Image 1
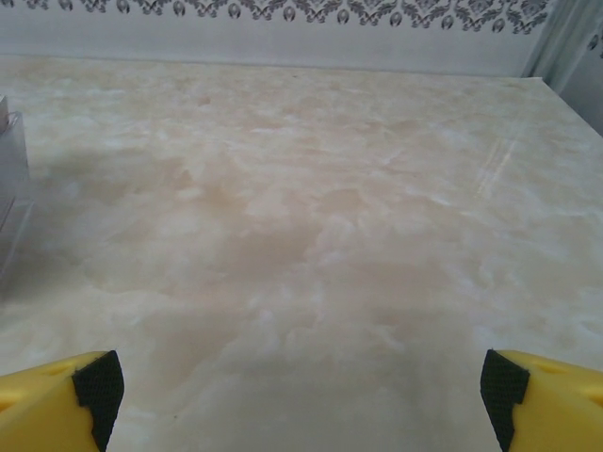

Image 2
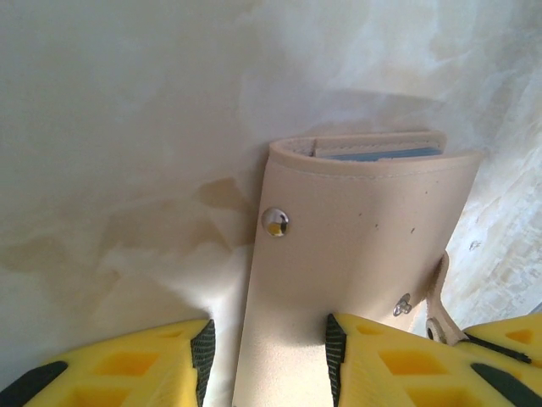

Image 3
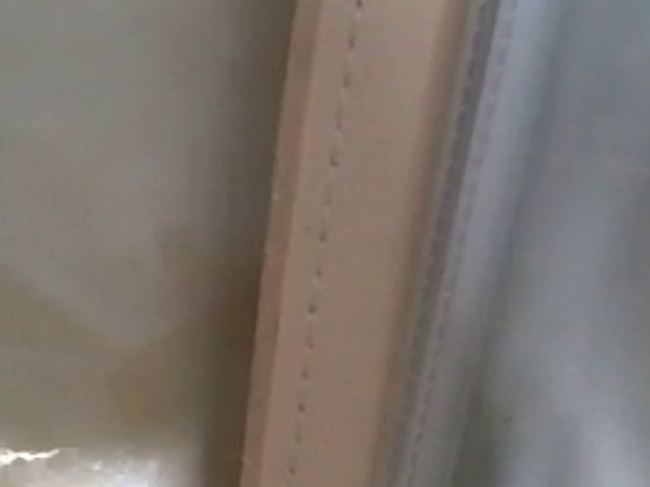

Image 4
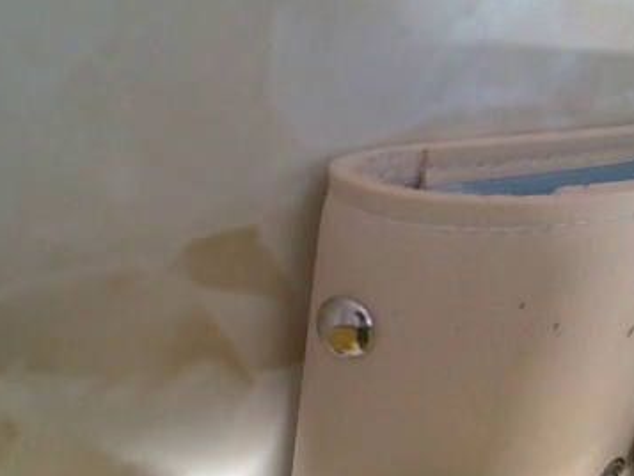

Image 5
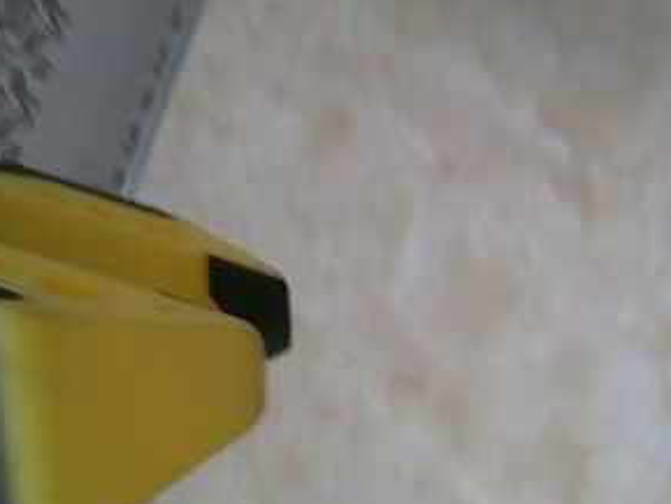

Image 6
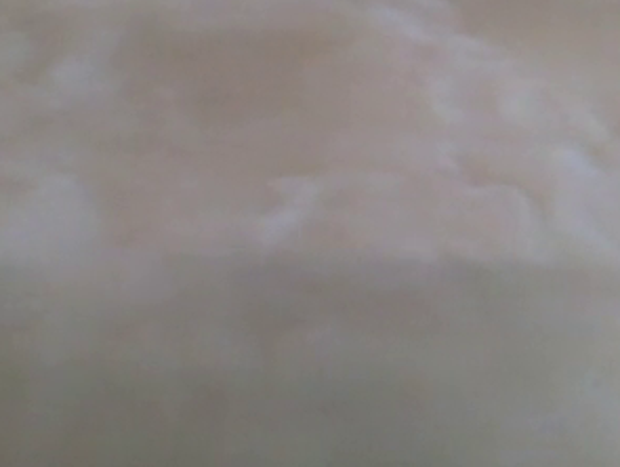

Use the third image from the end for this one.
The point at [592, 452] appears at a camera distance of 9.8cm.
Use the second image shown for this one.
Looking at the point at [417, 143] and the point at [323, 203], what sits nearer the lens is the point at [323, 203].
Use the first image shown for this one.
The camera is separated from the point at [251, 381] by 16.9cm.
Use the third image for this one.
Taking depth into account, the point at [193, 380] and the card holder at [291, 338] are 1.1cm apart.
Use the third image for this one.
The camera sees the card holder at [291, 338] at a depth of 8.1cm.
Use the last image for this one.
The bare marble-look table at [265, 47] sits 19.4cm from the camera.
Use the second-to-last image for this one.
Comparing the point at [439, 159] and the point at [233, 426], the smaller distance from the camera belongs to the point at [233, 426].
